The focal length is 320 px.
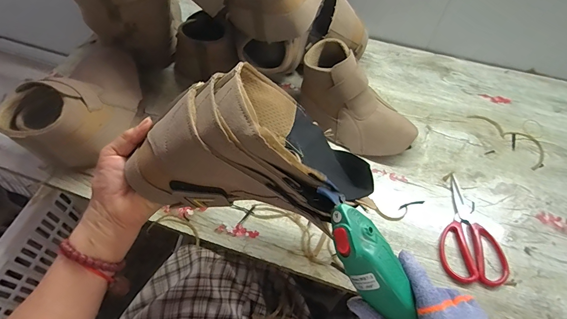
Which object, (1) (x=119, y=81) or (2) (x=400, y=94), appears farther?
(2) (x=400, y=94)

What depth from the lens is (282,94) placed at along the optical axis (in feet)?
1.379

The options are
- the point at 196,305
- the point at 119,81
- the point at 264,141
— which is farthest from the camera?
the point at 119,81

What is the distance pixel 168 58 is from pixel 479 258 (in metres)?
0.697

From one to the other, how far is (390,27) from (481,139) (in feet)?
1.166

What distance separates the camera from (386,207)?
0.557 meters

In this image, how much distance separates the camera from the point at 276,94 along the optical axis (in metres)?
0.416

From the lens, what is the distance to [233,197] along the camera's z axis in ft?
1.144

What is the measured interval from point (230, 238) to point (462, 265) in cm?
36.0

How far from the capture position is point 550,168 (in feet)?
2.045

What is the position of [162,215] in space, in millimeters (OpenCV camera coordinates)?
(-193, 90, 516)

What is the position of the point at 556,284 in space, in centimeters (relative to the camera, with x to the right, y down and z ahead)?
(41.5, 19.0, 49.3)

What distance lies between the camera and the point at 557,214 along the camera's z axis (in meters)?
0.565

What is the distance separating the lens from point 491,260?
19.90 inches

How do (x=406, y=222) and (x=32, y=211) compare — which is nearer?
(x=406, y=222)

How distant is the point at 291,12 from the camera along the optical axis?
0.522m

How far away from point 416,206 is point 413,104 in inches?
9.84

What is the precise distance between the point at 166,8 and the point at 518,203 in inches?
28.41

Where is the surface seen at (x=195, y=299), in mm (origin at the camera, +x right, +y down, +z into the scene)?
(-129, 204, 473)

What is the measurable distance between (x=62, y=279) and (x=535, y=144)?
81.3 centimetres

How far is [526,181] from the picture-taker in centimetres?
60.3

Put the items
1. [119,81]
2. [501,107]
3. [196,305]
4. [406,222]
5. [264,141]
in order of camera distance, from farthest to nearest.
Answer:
1. [501,107]
2. [119,81]
3. [406,222]
4. [196,305]
5. [264,141]

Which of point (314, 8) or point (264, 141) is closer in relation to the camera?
point (264, 141)
